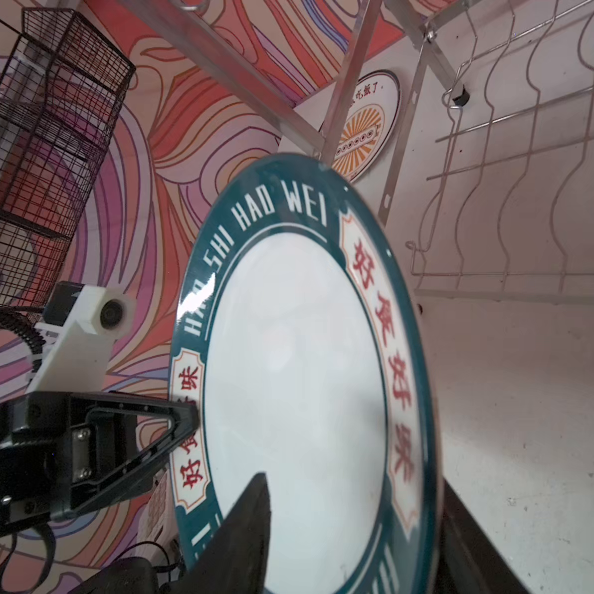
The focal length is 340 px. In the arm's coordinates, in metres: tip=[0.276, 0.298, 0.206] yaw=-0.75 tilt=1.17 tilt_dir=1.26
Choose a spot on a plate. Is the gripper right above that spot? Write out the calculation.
Plate: at (297, 362)
Spot straight below the gripper: (375, 490)
Offset right in the picture: about -0.035 m
Offset up in the picture: about 0.047 m
Picture right, in the arm's axes = (cos(yaw), sin(yaw)) = (cos(-0.75), sin(-0.75)) = (0.732, -0.682)
Picture up, in the arm's axes = (-sin(yaw), cos(yaw)) = (0.682, 0.732)
Move = offset right * picture right + offset up * picture up = -0.035 * (0.732, -0.682) + 0.047 * (0.682, 0.732) = (0.006, 0.058) m
Goal = tip + move = (0.276, 0.298) + (0.006, 0.058) = (0.282, 0.356) m
Distance to move = sqrt(0.006^2 + 0.058^2) = 0.058 m
Lined up (within 0.02 m)? 0.058 >= 0.02, so no
